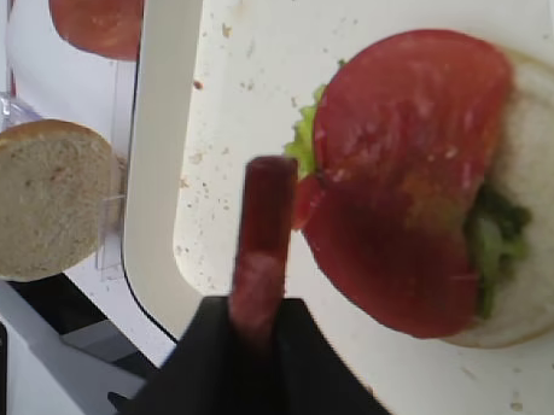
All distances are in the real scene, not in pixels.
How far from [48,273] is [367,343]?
0.169 m

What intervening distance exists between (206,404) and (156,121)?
0.193 metres

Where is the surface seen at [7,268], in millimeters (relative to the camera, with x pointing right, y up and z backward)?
(-129, -29, -281)

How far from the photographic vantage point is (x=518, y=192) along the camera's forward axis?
0.511ft

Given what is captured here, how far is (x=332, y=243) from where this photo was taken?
0.576 ft

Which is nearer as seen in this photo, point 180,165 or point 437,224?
point 437,224

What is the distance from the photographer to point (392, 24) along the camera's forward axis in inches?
7.34

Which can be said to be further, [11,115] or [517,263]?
[11,115]

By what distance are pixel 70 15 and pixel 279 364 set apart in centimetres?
20.3

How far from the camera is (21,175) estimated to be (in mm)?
264

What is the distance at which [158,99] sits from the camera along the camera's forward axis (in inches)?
9.99

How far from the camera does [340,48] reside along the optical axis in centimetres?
20.2

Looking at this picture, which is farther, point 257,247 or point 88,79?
point 88,79

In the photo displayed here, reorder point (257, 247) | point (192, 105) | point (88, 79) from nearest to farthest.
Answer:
point (257, 247) < point (192, 105) < point (88, 79)

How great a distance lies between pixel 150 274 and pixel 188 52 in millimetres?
107

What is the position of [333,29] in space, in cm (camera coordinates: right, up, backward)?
(2.0, 6.2, -20.2)

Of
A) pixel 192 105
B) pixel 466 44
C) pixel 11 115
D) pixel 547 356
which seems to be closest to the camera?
pixel 466 44

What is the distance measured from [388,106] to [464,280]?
0.050 metres

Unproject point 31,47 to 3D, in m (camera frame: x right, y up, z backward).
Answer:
(-0.151, 0.098, -0.355)

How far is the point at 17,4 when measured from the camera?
35.9 centimetres

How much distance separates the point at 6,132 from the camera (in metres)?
0.255

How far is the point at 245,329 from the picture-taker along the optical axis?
0.338 feet

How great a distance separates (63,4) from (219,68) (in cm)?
7.1
